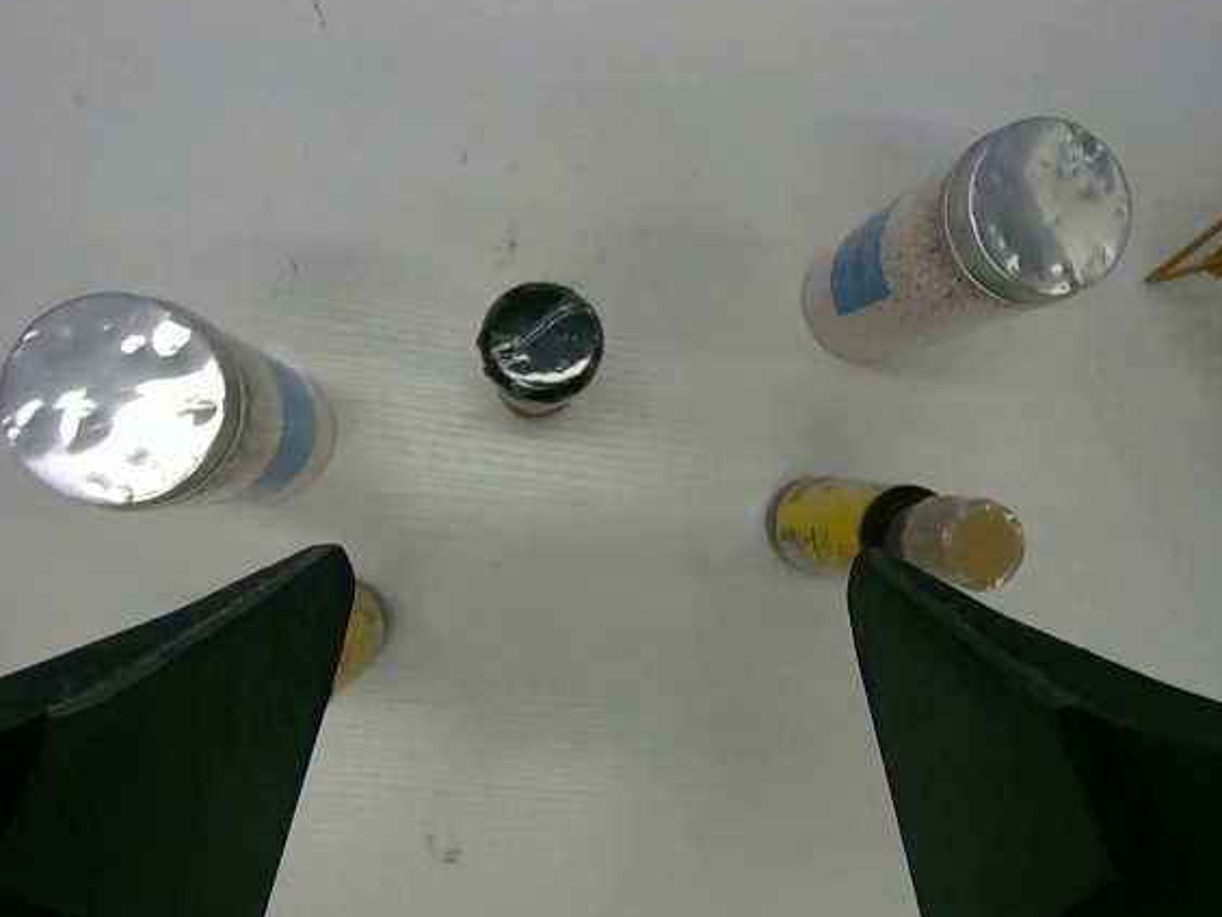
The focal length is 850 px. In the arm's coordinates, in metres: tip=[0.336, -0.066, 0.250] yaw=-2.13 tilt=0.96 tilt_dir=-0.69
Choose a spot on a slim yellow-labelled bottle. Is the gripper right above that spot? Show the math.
Slim yellow-labelled bottle: pixel (900, 533)
Going straight down, the gripper lands at: (525, 537)
Gap right in the image ≈ 0.114 m
Gap up in the image ≈ 0.004 m
Image right, in the arm's axes = (cos(yaw), sin(yaw)) = (cos(-2.13), sin(-2.13)) = (-0.531, -0.848)
Image up, in the arm's axes = (-sin(yaw), cos(yaw)) = (0.848, -0.531)
Move = gap right · image right + gap up · image up = 0.114 · (-0.531, -0.848) + 0.004 · (0.848, -0.531) = (-0.057, -0.099) m
New position = tip + move = (0.336, -0.066) + (-0.057, -0.099) = (0.279, -0.165) m
Length of the move = √((-0.057)² + (-0.099)²) = 0.114 m
Lined up (within 0.02 m)? 0.114 ≥ 0.02, so no
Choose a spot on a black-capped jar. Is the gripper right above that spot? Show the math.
Black-capped jar: pixel (541, 344)
Going straight down, the gripper lands at: (525, 537)
Gap right in the image ≈ -0.001 m
Gap up in the image ≈ 0.066 m
Image right, in the arm's axes = (cos(yaw), sin(yaw)) = (cos(-2.13), sin(-2.13)) = (-0.531, -0.848)
Image up, in the arm's axes = (-sin(yaw), cos(yaw)) = (0.848, -0.531)
Move = gap right · image right + gap up · image up = -0.001 · (-0.531, -0.848) + 0.066 · (0.848, -0.531) = (0.056, -0.034) m
New position = tip + move = (0.336, -0.066) + (0.056, -0.034) = (0.392, -0.100) m
Length of the move = √(0.056² + (-0.034)²) = 0.066 m
Lined up (within 0.02 m)? 0.066 ≥ 0.02, so no
